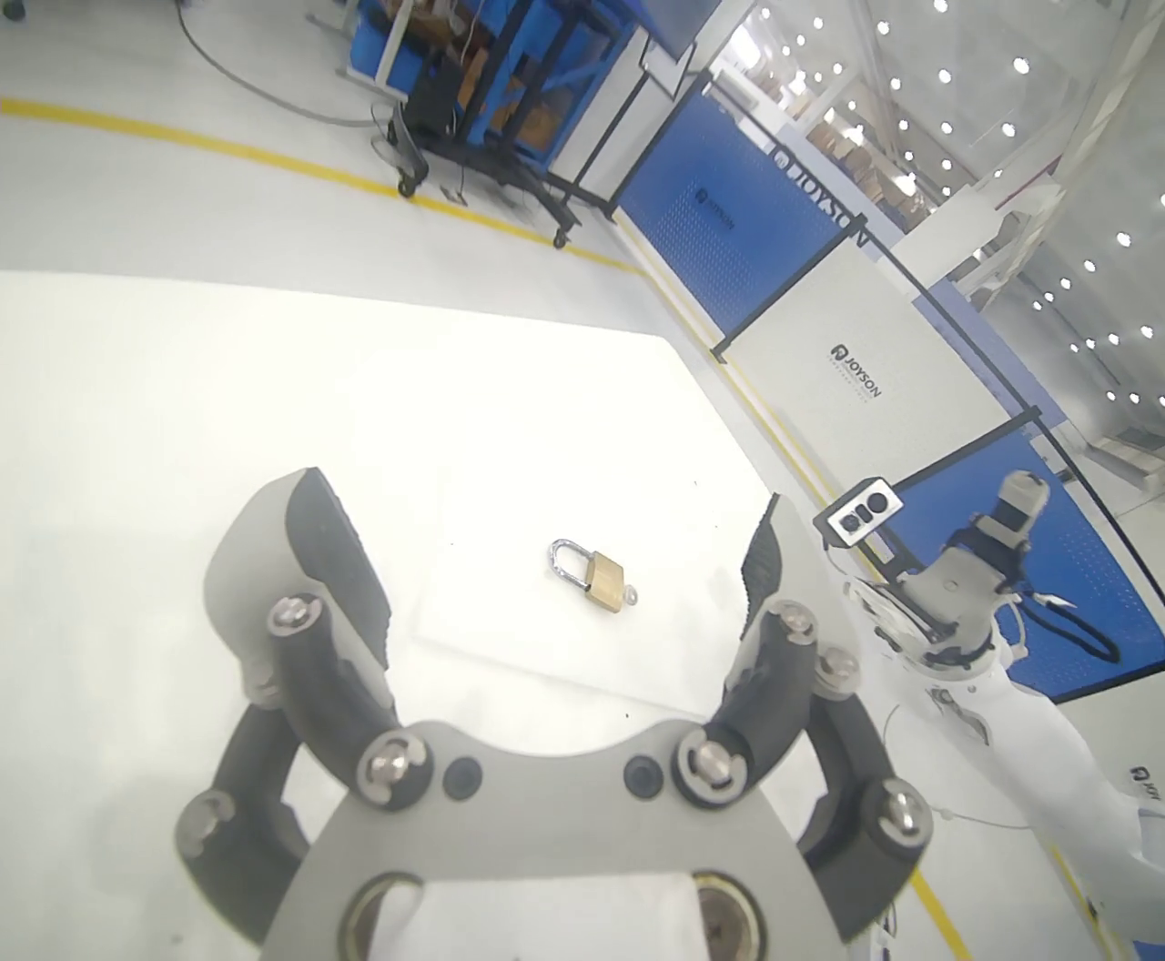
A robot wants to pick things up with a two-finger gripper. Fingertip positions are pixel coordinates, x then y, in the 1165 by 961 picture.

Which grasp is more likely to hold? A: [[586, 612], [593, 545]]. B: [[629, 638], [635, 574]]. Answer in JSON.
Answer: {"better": "A", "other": "misses"}

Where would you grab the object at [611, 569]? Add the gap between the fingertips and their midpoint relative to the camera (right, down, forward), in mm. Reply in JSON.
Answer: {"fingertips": [[587, 620], [617, 558]], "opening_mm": 78, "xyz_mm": [33, 92, 374]}

